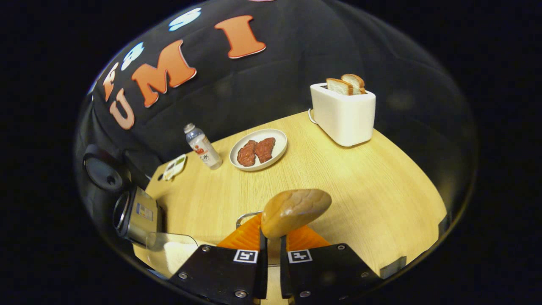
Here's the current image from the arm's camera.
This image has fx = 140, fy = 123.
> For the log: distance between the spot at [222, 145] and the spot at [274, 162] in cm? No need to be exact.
32 cm
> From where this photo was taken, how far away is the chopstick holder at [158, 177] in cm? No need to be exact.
Not found
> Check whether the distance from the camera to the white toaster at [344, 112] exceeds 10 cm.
Yes
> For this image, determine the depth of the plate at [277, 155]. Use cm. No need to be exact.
37 cm
